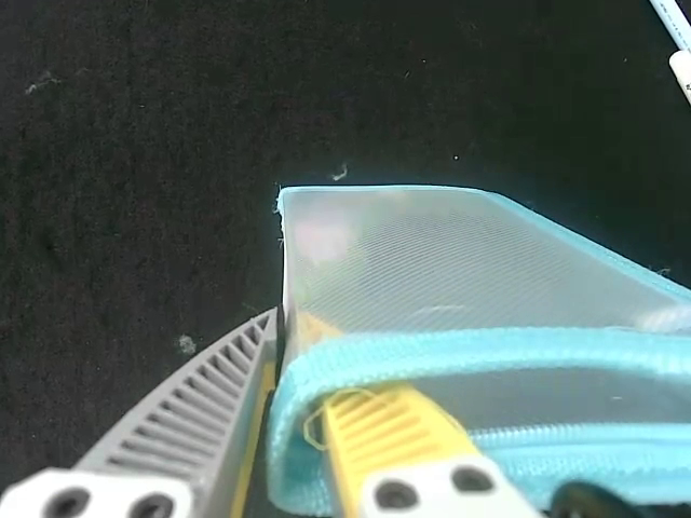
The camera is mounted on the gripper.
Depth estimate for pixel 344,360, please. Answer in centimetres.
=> roughly 10.0 cm
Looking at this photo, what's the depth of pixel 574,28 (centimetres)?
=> roughly 29.3 cm
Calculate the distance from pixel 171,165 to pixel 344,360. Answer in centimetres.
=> roughly 20.3 cm
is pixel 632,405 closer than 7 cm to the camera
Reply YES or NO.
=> NO
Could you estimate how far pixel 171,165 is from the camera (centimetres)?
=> roughly 26.8 cm
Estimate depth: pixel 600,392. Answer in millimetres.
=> roughly 118 mm
